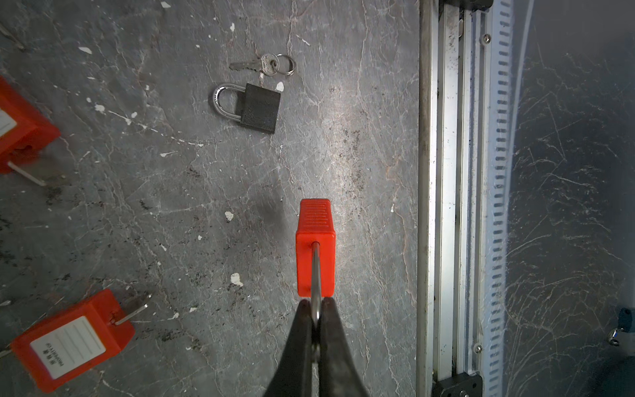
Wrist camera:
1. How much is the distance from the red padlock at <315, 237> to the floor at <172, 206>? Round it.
0.13 m.
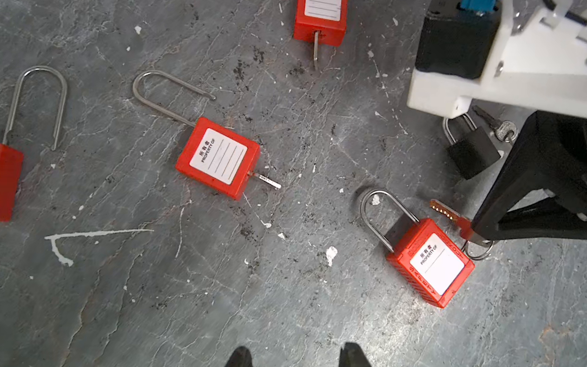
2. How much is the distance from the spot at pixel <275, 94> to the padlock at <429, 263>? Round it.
0.16 m.
